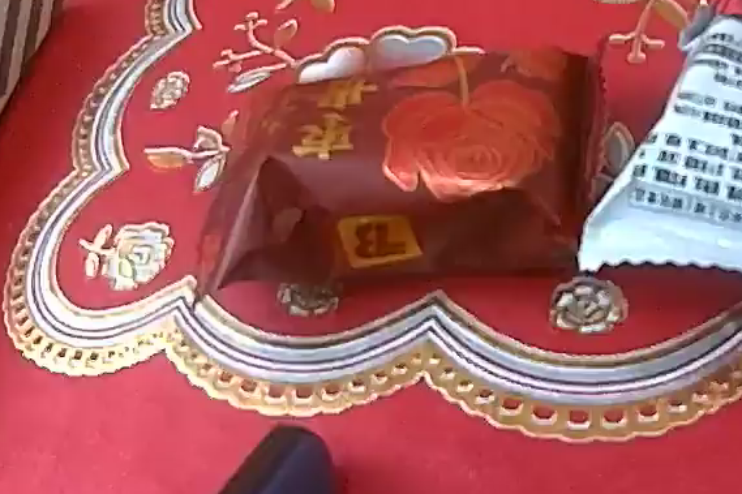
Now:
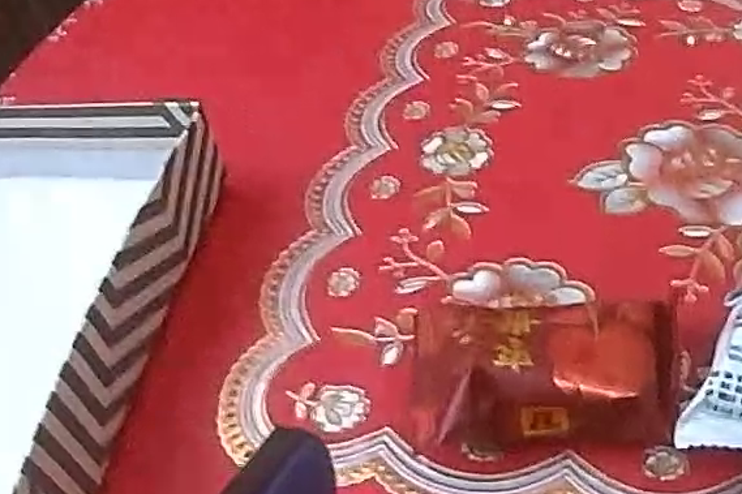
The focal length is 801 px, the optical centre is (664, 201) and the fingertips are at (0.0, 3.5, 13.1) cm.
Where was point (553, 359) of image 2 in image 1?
[389, 138]
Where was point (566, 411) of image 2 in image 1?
[408, 220]
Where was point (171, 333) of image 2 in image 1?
out of view
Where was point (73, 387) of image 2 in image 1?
out of view
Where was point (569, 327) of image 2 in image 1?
[423, 92]
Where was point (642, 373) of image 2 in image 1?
[531, 150]
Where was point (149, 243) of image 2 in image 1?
out of view
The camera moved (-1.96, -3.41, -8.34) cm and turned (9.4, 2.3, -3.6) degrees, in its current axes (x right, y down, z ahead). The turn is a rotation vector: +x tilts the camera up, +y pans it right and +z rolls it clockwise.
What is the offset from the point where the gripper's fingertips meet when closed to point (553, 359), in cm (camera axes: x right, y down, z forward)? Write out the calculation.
Same point in image 1: (389, 138)
Lens distortion: small
Without the rotation = (389, 138) rotated by (-9.4, -2.3, 3.6) degrees = (353, 251)
Shift in x = 353 - 553 = -200 px
Pixels from centre = 353 - 664 = -311 px
Depth = (focal length * move right - pixels from centre * move ahead) / shift = (801 * (-1.96) - (-311) * (-8.34)) / (-200) = (-1569.96 - 2593.74) / (-200) = -4163.7 / (-200) = 20.8 cm
Right of the camera = (x - centre x) * depth / focal length = (553 - 664) * 20.8 / 801 = -2.9 cm
Down from the camera = (y - centre y) * depth / focal length = (359 - 201) * 20.8 / 801 = 4.1 cm
From the fingertips = (right, down, depth) - fingertips = (-2.9, 4.1, 20.8) - (0.0, 3.5, 13.1) = (-2.9, 0.6, 7.7) cm
Between the fingers? no
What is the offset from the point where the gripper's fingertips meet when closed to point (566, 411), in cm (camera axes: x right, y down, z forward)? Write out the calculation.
Same point in image 1: (408, 220)
Lens distortion: small
Without the rotation = (408, 220) rotated by (-9.4, -2.3, 3.6) degrees = (363, 337)
Shift in x = 363 - 566 = -203 px
Pixels from centre = 363 - 664 = -301 px
Depth = (focal length * move right - pixels from centre * move ahead) / shift = (801 * (-1.96) - (-301) * (-8.34)) / (-203) = (-1569.96 - 2510.34) / (-203) = -4080.3 / (-203) = 20.1 cm
Right of the camera = (x - centre x) * depth / focal length = (566 - 664) * 20.1 / 801 = -2.5 cm
Down from the camera = (y - centre y) * depth / focal length = (411 - 201) * 20.1 / 801 = 5.3 cm
From the fingertips = (right, down, depth) - fingertips = (-2.5, 5.3, 20.1) - (0.0, 3.5, 13.1) = (-2.5, 1.8, 7.0) cm
Between the fingers? no
